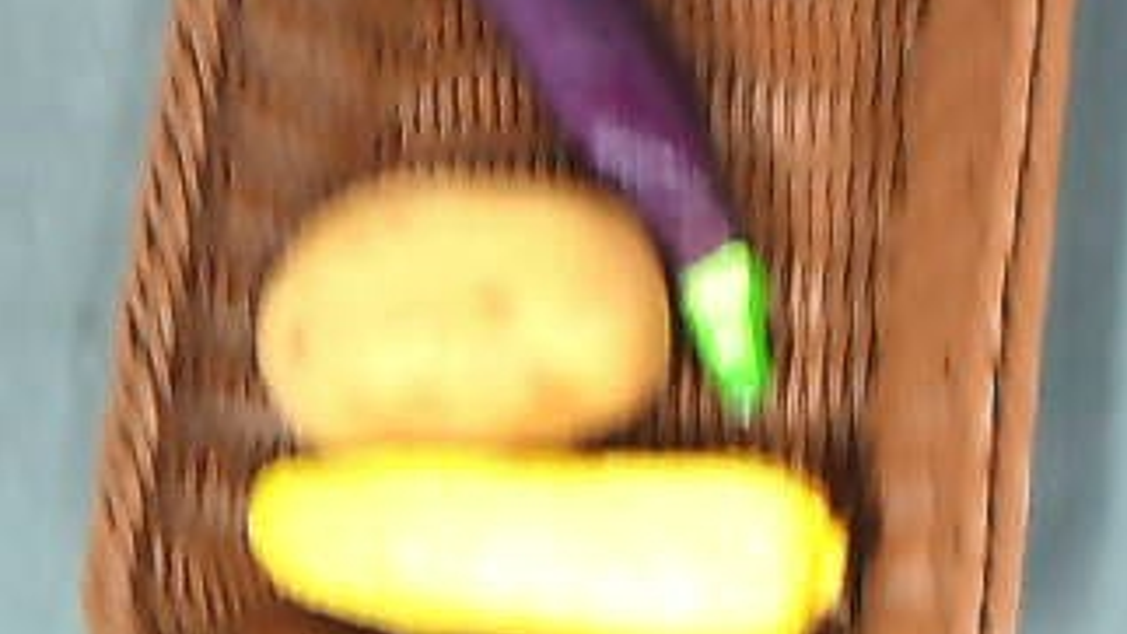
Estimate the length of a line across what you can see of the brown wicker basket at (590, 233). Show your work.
Actual size ≈ 19.3 cm
Edges: (145, 189), (1044, 278)
Size in the image = √((1044 - 145)² + (278 - 189)²) = 903 px
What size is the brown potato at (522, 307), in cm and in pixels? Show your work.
Actual size ≈ 8.7 cm
Edges: (260, 311), (666, 305)
Size in the image = √((666 - 260)² + (311 - 305)²) = 406 px
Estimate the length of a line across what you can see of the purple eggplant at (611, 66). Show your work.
Actual size ≈ 2.9 cm
Edges: (549, 107), (658, 36)
Size in the image = √((658 - 549)² + (107 - 36)²) = 130 px
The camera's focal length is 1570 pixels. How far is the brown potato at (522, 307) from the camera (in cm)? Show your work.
Depth = focal length × actual size / size in the image = 1570 × 8.7 / 406 = 33.6 cm
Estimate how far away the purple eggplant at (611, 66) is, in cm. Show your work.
Depth = focal length × actual size / size in the image = 1570 × 2.9 / 130 = 35.0 cm
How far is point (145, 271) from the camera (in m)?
0.34
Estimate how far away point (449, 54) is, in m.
0.40
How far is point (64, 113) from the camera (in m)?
0.42
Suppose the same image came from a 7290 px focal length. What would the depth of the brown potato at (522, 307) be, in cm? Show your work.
Depth = focal length × actual size / size in the image = 7290 × 8.7 / 406 = 156.2 cm
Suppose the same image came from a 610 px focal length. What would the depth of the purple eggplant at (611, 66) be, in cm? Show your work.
Depth = focal length × actual size / size in the image = 610 × 2.9 / 130 = 13.6 cm
